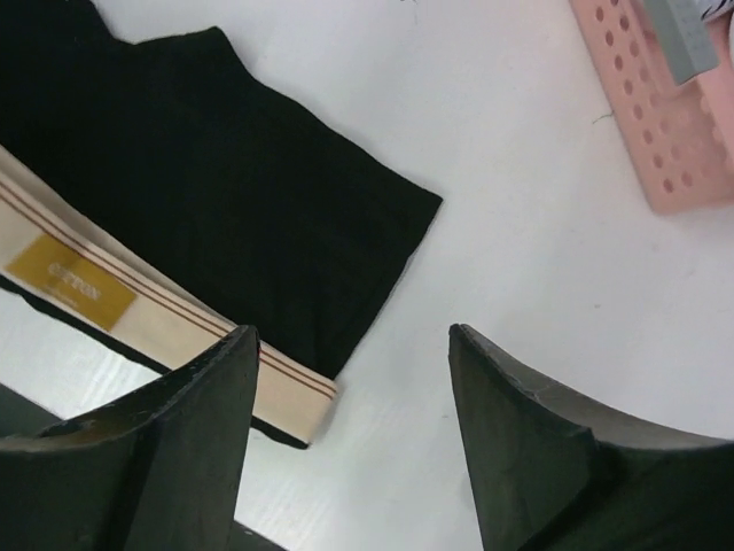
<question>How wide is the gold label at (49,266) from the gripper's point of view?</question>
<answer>23 mm.</answer>
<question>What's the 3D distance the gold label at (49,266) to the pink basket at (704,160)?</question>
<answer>314 mm.</answer>
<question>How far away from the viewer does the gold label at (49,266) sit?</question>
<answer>229 mm.</answer>
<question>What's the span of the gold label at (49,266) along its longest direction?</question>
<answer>53 mm.</answer>
